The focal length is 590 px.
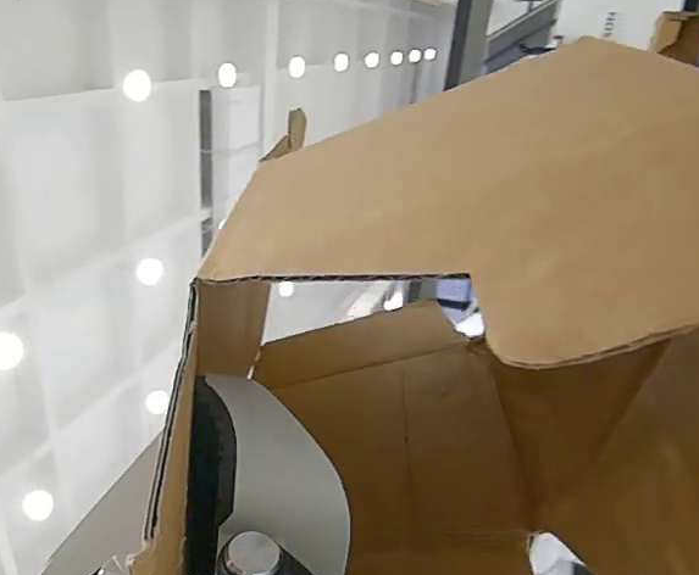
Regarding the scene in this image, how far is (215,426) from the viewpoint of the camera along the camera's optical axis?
108 millimetres

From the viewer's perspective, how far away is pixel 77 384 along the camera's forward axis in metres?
3.890

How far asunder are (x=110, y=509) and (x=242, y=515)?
0.026 meters

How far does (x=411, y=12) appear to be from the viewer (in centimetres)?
640.6

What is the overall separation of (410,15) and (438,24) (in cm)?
34.7

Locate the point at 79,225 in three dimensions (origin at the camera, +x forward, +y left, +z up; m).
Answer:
(3.858, 1.832, 0.442)

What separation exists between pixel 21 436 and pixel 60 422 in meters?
0.313

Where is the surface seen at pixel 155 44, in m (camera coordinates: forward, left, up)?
(4.333, 1.399, 1.724)

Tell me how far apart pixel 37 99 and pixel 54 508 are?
273.6 centimetres

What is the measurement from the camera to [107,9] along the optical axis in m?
3.958

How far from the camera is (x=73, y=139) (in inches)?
148.41

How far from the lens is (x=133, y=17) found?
4145 millimetres

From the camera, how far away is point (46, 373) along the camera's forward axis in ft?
11.995

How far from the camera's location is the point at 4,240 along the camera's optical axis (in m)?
3.356
